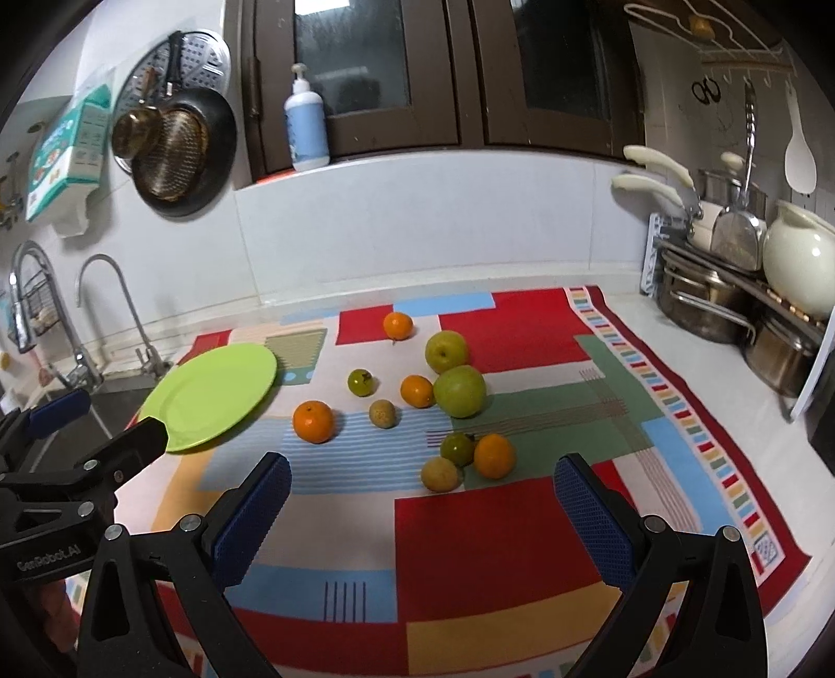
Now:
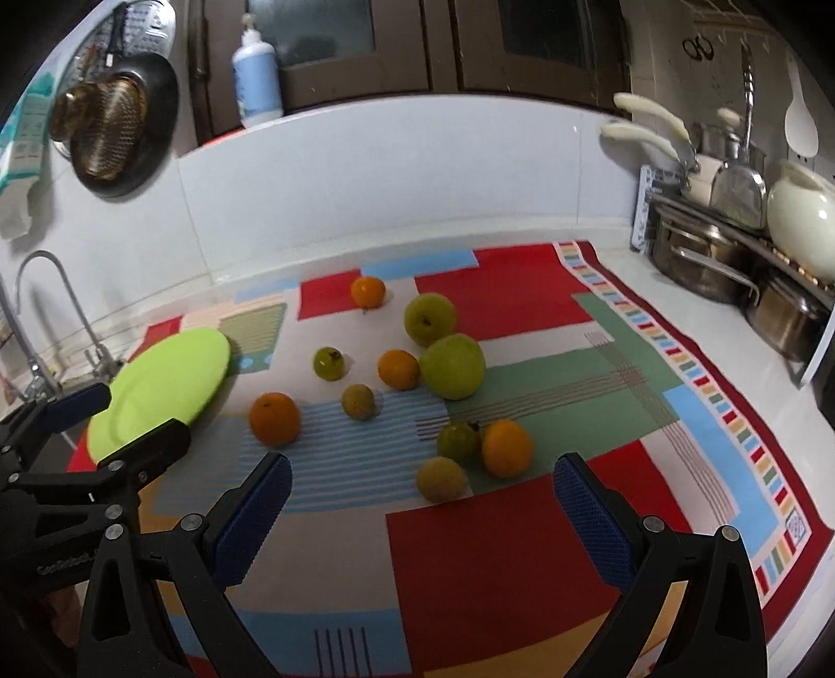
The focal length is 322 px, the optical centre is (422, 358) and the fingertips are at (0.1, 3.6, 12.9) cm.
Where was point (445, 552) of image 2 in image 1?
[438, 531]
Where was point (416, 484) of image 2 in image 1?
[421, 478]
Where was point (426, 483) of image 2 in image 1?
[427, 477]
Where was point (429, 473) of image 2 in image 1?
[430, 470]
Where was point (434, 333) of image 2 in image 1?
[449, 363]
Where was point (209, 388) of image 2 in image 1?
[255, 395]
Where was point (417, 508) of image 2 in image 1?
[421, 496]
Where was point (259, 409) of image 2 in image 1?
[301, 413]
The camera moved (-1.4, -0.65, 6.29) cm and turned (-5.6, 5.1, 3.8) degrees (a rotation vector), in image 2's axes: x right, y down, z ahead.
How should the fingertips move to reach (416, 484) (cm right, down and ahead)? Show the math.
Same point in image 1: (421, 478)
Lens distortion: small
With the camera's turn undone = (421, 478) rotated by (5.6, -5.1, -3.8) degrees = (399, 444)
Shift in y = 444 - 484 = -40 px
Pixels from centre = 444 - 358 = 86 px
Depth = (focal length * move down - pixels from centre * move ahead) / shift = (322 * (-0.65) - 86 * 6.29) / (-40) = (-209.3 - 540.94) / (-40) = -750.24 / (-40) = 18.8 cm
Right of the camera: about -0.3 cm
Down from the camera: about 7.8 cm
Offset = (right, down, depth) - fingertips = (-0.3, 7.8, 18.8) - (0.1, 3.6, 12.9) = (-0.4, 4.2, 5.9) cm
Would the fingertips close on that exact spot? no
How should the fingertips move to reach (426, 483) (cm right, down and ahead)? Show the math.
Same point in image 1: (427, 477)
Lens distortion: small
With the camera's turn undone = (427, 477) rotated by (5.6, -5.1, -3.8) degrees = (405, 443)
Shift in y = 443 - 483 = -40 px
Pixels from centre = 443 - 358 = 85 px
Depth = (focal length * move down - pixels from centre * move ahead) / shift = (322 * (-0.65) - 85 * 6.29) / (-40) = (-209.3 - 534.65) / (-40) = -743.95 / (-40) = 18.6 cm
Right of the camera: about 0.2 cm
Down from the camera: about 7.6 cm
Offset = (right, down, depth) - fingertips = (0.2, 7.6, 18.6) - (0.1, 3.6, 12.9) = (0.1, 4.0, 5.7) cm
Would the fingertips close on that exact spot? no
